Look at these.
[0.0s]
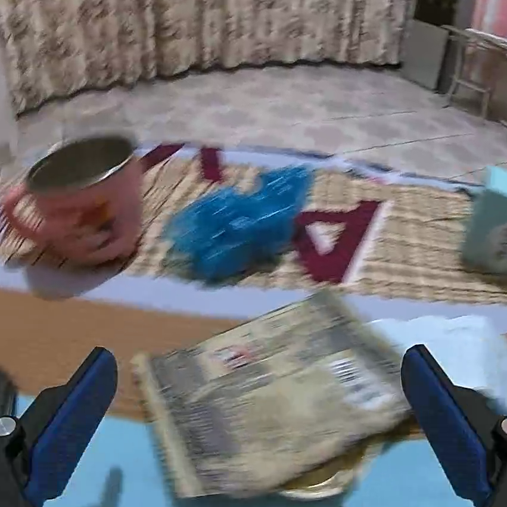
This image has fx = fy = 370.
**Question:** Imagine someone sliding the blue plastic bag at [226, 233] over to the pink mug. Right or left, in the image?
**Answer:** Left

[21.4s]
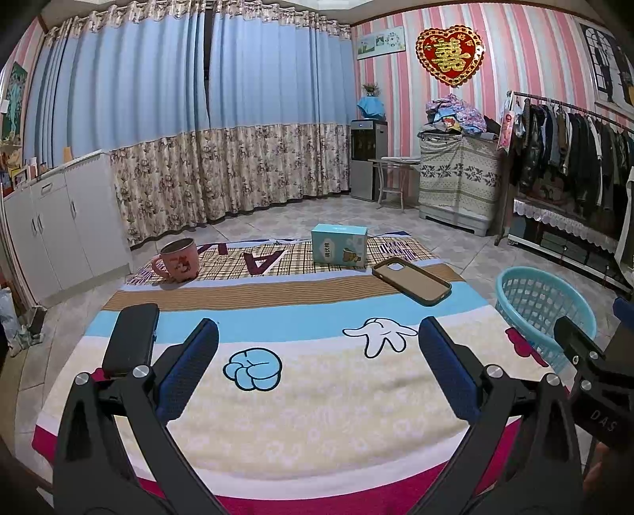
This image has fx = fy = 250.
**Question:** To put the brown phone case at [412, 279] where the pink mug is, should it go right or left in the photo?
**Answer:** Left

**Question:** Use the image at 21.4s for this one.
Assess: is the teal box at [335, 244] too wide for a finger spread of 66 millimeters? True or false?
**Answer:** True

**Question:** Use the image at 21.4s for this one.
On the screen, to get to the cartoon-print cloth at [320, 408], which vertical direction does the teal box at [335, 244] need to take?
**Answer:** Down

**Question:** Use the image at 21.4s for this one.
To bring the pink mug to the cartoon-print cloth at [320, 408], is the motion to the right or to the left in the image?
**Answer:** Right

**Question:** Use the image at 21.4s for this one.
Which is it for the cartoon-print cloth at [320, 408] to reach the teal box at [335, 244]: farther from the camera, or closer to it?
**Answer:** Farther

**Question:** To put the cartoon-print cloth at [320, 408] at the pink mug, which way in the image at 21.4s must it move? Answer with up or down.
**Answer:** Up

